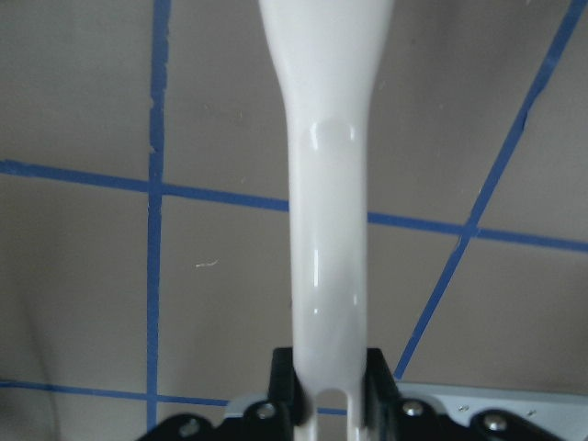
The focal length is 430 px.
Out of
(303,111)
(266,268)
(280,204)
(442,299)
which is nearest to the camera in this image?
(303,111)

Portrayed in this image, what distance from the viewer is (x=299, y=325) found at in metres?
0.13

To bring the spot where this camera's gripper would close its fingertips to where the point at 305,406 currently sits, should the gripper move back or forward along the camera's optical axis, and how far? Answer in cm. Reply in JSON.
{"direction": "back", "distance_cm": 2.9}

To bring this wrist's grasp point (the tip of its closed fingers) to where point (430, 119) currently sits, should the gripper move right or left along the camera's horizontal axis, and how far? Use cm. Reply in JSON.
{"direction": "right", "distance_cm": 8.0}

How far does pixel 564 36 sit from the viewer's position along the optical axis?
265 millimetres

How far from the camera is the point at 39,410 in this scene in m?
0.44

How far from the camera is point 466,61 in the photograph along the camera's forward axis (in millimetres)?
271

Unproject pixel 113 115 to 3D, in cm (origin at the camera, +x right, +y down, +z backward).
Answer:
(-11.9, -7.0, -28.0)

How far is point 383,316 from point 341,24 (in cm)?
31.7

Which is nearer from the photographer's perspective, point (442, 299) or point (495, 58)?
point (495, 58)

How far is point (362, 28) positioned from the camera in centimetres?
11.5

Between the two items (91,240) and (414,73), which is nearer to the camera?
(414,73)

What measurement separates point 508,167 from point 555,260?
10.9 cm

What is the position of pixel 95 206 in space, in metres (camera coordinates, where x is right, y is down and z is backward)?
(-0.148, -0.012, -0.316)

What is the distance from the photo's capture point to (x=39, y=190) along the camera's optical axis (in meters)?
0.31

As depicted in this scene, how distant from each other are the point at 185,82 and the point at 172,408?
1.116 ft

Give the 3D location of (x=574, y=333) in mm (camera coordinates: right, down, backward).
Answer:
(271, 109, -412)

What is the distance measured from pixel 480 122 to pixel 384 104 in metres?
0.07

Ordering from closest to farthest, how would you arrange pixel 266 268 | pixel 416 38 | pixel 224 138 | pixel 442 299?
pixel 416 38, pixel 224 138, pixel 266 268, pixel 442 299

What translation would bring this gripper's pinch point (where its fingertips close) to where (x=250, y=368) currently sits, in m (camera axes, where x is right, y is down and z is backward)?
(-0.056, 0.087, -0.259)

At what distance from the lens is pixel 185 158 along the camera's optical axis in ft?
0.98

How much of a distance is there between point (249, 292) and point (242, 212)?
0.262 feet

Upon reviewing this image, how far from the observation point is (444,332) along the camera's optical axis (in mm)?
403

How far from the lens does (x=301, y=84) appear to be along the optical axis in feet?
0.39

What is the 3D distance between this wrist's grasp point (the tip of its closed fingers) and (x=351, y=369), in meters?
0.03

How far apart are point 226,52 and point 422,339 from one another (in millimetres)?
307

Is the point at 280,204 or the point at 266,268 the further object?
the point at 266,268
